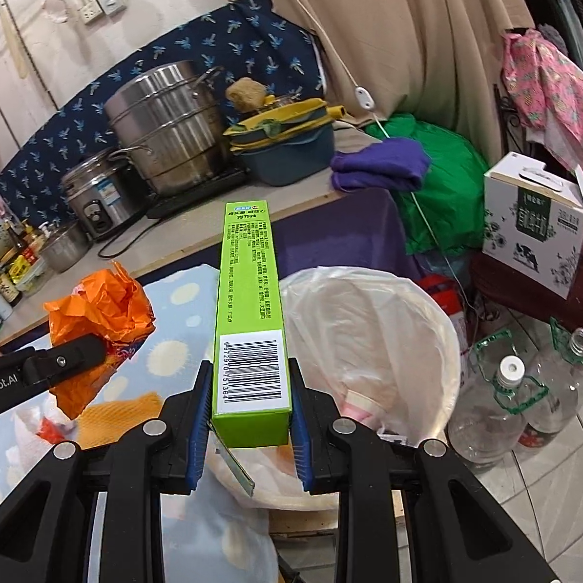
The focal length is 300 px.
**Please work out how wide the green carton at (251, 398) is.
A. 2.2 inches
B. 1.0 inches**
B

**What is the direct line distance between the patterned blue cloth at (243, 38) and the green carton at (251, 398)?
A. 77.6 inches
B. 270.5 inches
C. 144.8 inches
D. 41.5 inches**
D

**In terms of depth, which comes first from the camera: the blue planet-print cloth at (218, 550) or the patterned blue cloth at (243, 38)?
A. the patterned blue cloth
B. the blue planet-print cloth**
B

